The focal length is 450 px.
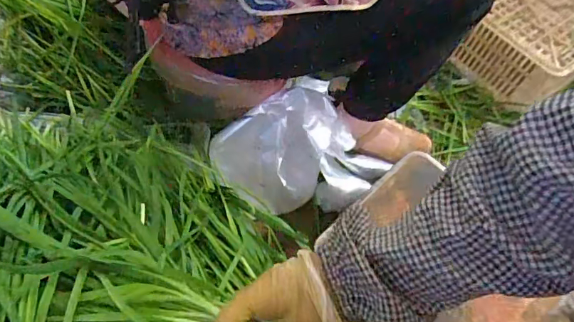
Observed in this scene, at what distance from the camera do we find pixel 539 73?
122.9 centimetres

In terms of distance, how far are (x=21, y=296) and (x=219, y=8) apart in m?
0.43

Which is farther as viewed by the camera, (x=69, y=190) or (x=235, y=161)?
(x=235, y=161)

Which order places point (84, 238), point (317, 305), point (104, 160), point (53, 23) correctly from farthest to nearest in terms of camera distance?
point (53, 23) → point (104, 160) → point (84, 238) → point (317, 305)

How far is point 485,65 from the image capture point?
1.28 metres

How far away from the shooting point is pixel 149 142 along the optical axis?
0.74m

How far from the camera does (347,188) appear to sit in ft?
2.94

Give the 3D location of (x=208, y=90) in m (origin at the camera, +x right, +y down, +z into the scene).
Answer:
(-0.150, -0.133, 0.837)

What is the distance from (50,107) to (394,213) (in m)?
0.69

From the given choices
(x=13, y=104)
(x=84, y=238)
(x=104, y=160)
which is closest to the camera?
(x=84, y=238)

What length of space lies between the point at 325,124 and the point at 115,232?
1.556 feet

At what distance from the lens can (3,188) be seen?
499 millimetres

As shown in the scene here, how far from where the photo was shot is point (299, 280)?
37.0cm

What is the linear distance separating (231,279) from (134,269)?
20.3 centimetres

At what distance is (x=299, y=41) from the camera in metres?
0.70

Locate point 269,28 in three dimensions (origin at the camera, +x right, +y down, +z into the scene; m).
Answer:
(-0.026, -0.189, 0.642)

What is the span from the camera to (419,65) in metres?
0.85

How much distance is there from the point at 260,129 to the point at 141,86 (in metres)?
0.24

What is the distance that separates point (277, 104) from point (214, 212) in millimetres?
277

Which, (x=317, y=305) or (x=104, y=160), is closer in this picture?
(x=317, y=305)

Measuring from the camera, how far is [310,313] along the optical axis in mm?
362

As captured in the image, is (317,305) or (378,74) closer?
(317,305)

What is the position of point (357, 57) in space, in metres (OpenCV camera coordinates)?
(0.118, -0.177, 0.789)
